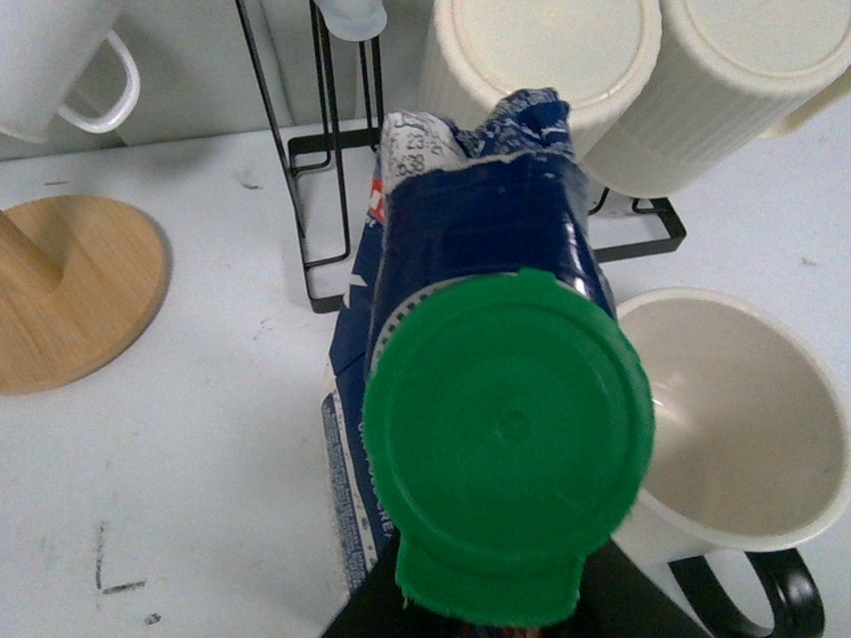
lateral correction for the white cup at 61,67: left
the wooden disc at 67,286 depth along approach from the jaw tips (cm): 17.7
the white cup at 61,67 forward distance from tips along the gripper's pointing direction (cm): 14.9
claw tip to the green cap at 511,440 distance (cm): 4.5
